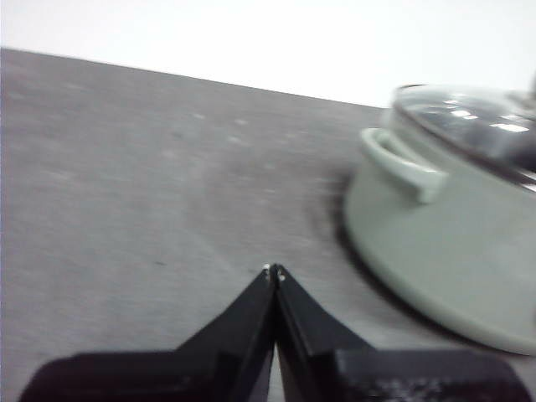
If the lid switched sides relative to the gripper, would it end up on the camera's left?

Yes

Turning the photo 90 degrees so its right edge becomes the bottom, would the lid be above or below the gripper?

Below

